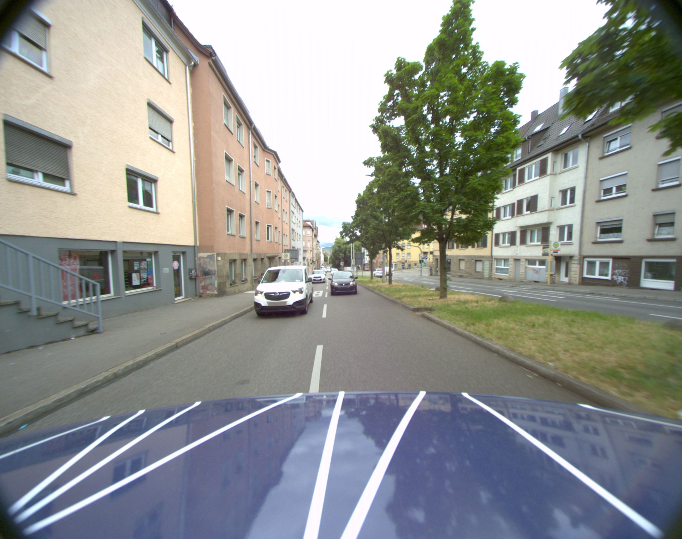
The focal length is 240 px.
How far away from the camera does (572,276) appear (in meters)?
19.0

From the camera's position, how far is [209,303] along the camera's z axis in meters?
11.2

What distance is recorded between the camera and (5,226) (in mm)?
5126

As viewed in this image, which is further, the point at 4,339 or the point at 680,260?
the point at 680,260

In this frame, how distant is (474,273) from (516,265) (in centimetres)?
689

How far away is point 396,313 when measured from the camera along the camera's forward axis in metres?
8.69

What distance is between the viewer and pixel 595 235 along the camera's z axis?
17.4 metres

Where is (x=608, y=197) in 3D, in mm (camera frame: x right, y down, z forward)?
(18739, -5273, 16873)

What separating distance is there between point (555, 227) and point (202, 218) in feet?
86.9

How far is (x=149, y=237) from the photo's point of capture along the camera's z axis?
894 cm

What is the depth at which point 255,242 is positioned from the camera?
1851 centimetres

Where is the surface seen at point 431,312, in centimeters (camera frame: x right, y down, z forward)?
(297, 135, 798)

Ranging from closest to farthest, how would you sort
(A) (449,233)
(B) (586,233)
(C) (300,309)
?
(C) (300,309) → (A) (449,233) → (B) (586,233)

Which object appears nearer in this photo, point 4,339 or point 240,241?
point 4,339

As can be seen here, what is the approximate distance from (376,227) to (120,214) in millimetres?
13966

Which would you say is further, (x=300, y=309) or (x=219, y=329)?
(x=300, y=309)

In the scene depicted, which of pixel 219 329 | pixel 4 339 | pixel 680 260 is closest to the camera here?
pixel 4 339

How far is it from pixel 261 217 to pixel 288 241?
13.2 meters

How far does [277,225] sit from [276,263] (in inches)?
166

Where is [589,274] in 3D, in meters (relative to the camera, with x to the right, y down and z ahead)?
(18.70, 0.17, 18.13)

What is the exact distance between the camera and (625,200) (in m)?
15.5

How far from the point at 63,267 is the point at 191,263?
5079 millimetres

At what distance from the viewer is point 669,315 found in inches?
308
